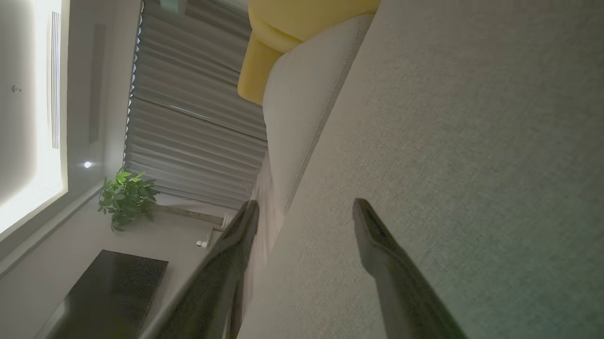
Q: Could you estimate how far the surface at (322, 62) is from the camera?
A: 594 mm
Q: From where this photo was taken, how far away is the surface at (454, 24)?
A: 170 mm
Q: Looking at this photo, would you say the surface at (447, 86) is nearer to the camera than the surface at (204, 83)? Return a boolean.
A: True
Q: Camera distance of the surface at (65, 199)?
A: 2939 mm
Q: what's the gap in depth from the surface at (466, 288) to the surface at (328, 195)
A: 161 mm
